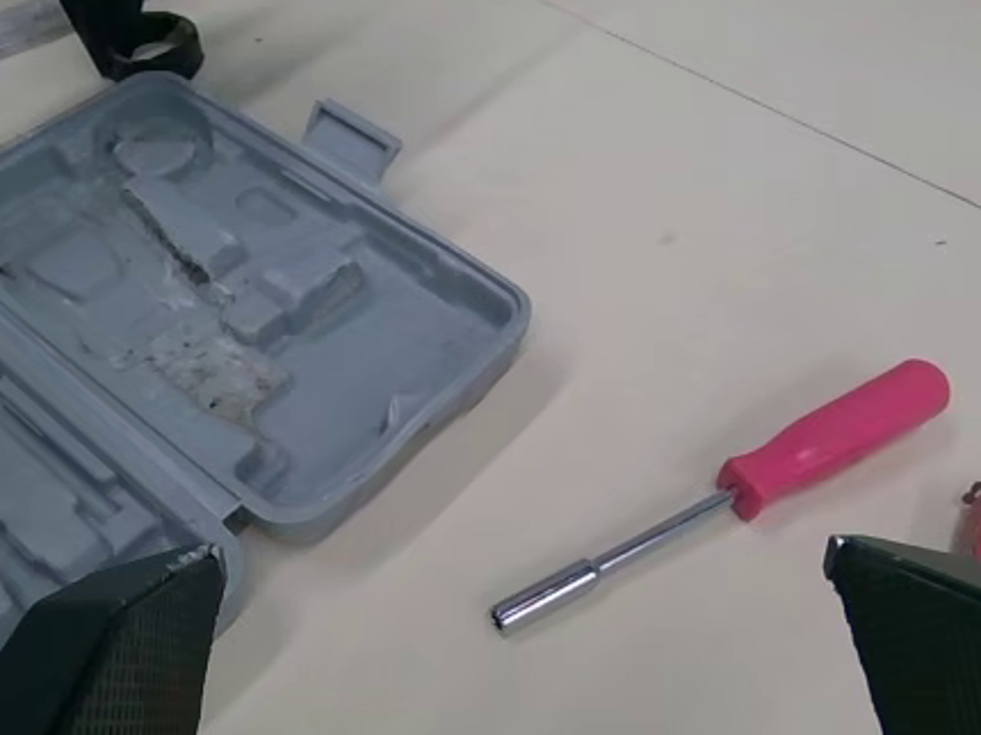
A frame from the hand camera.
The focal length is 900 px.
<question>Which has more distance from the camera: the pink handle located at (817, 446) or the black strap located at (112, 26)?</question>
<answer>black strap</answer>
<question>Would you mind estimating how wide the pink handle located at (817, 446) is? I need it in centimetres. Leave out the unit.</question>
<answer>2.1</answer>
